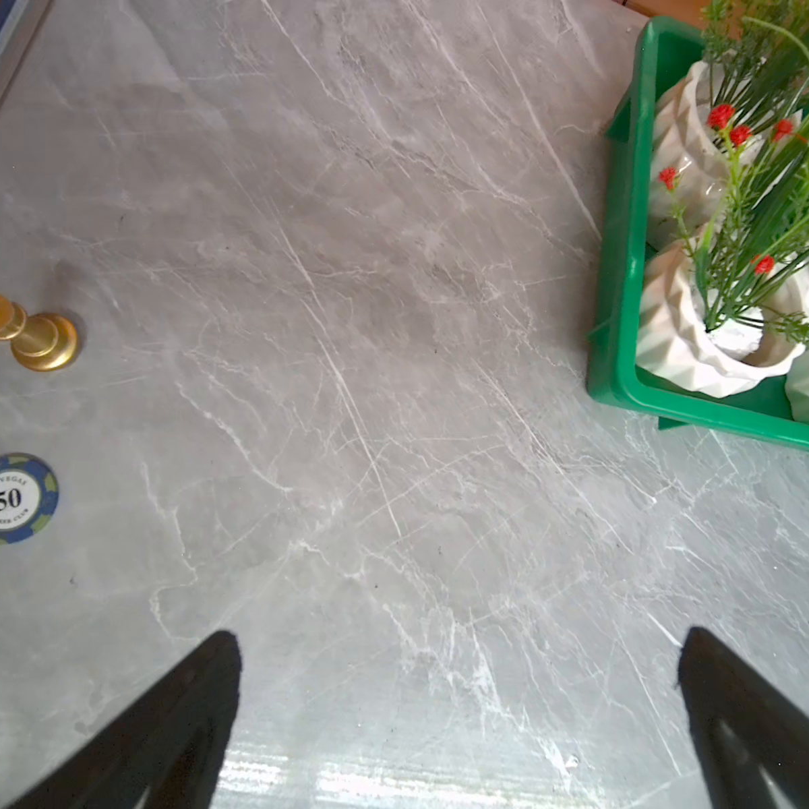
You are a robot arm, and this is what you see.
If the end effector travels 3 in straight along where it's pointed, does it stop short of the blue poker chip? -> Yes.
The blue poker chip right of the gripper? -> No.
